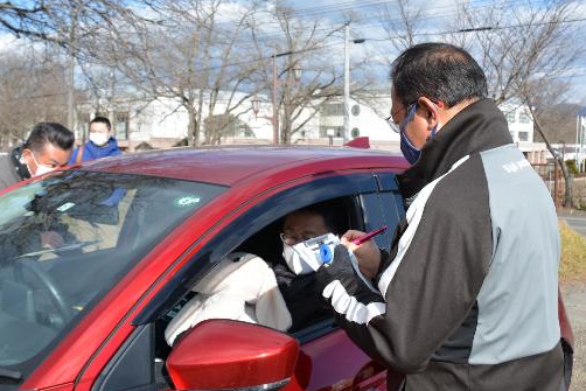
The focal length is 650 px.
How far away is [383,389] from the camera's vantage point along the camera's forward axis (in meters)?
2.23

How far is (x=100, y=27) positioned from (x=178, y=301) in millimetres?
7427

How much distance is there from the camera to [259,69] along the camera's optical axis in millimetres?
35319

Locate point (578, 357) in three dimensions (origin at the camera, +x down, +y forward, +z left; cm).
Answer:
(131, 523, -231)

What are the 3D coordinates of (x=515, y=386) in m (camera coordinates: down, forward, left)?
(0.51, 1.72, -0.59)

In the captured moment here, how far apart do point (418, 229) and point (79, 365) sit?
0.90 metres

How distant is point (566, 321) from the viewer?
259cm

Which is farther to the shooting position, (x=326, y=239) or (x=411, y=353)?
(x=326, y=239)

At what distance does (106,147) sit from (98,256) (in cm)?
464

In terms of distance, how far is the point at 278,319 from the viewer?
2.18m

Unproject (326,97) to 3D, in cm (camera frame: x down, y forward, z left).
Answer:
(-589, 3909, -200)

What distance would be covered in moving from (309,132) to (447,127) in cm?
5131

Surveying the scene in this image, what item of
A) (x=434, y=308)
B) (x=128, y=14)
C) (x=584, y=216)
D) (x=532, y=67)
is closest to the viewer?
(x=434, y=308)

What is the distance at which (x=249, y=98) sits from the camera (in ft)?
125

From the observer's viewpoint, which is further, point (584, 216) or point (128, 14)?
point (584, 216)

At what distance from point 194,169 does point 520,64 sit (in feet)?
60.5

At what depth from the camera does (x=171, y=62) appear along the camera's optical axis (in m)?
10.2

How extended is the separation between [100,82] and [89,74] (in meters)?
0.54

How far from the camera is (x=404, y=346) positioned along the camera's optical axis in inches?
63.7

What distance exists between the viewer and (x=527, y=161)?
183 centimetres

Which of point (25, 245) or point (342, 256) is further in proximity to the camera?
point (25, 245)

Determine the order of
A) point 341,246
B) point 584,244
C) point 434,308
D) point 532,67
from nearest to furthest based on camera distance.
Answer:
point 434,308, point 341,246, point 584,244, point 532,67

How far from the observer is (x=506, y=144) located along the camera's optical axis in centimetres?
181
